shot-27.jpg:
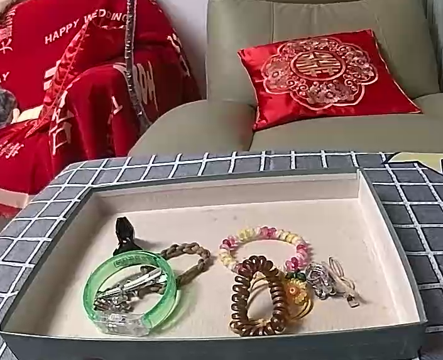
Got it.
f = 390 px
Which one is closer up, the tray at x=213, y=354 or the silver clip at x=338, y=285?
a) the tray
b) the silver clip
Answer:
a
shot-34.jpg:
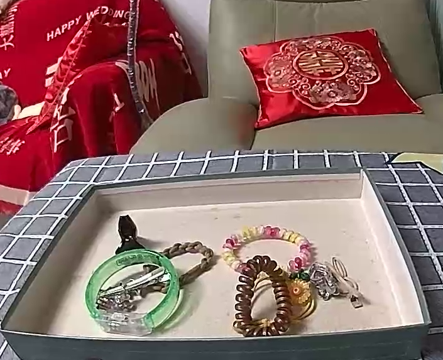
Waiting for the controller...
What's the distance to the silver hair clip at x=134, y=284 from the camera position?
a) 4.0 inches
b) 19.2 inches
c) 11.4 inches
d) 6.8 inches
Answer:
c
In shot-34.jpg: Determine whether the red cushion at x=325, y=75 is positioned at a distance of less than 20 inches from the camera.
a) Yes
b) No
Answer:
b
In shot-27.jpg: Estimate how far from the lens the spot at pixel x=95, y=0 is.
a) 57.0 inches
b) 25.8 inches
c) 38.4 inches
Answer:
a
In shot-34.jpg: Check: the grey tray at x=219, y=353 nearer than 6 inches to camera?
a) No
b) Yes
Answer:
a
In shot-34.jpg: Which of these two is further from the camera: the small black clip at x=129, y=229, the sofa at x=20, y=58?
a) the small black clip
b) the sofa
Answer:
b
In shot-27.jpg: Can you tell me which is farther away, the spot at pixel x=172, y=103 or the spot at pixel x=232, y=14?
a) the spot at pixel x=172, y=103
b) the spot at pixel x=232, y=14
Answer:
a
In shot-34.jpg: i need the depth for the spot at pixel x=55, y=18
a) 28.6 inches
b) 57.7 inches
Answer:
b
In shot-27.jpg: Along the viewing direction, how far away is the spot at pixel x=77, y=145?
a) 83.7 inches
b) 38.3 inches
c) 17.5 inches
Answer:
b
